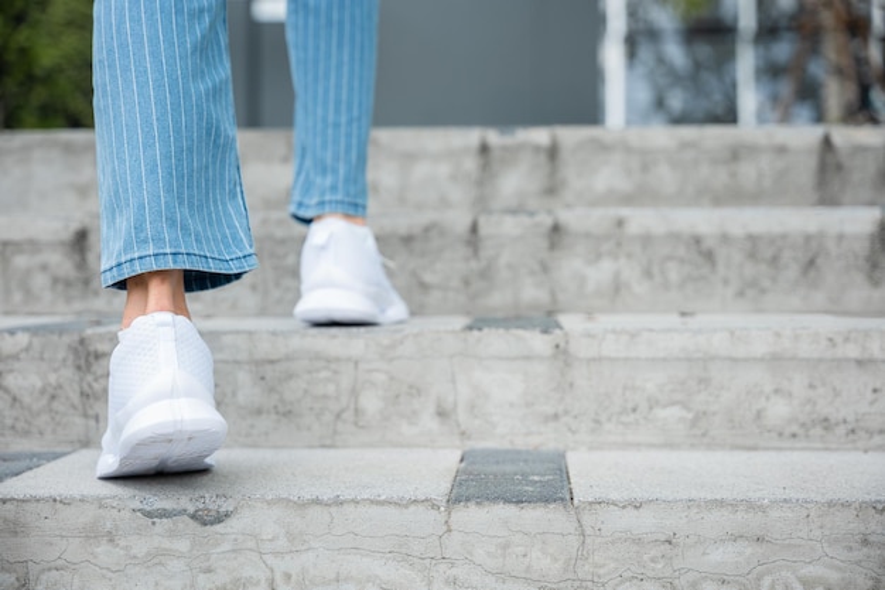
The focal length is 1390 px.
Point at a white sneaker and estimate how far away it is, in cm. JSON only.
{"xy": [160, 401], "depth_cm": 111.4}
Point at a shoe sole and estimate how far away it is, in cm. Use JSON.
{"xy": [167, 440], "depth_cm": 112.5}
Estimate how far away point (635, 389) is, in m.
1.344
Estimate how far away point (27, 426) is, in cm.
138.2
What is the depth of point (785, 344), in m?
1.334
